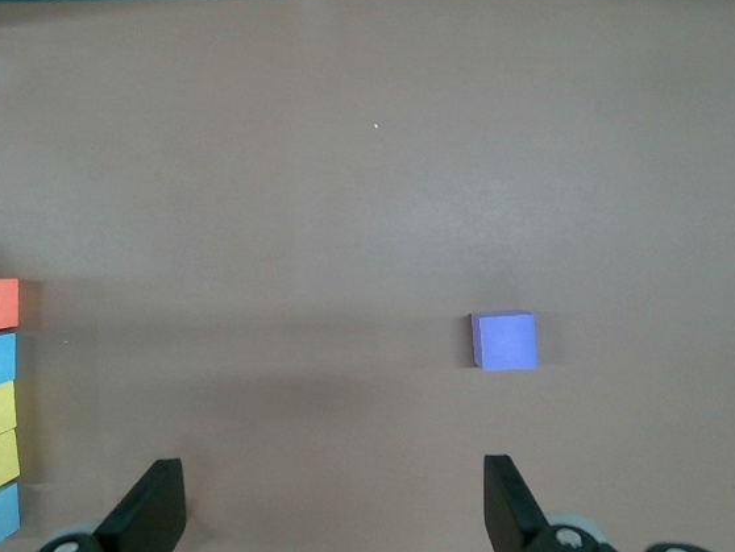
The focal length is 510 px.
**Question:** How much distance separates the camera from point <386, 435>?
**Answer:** 62.4 centimeters

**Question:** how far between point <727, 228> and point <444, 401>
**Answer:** 39.2 centimeters

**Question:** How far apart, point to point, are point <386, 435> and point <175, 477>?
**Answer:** 49.8 centimeters

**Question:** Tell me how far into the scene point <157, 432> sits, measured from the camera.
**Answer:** 63.8 centimeters

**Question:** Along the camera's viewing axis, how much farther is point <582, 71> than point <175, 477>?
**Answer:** 44.5 centimeters

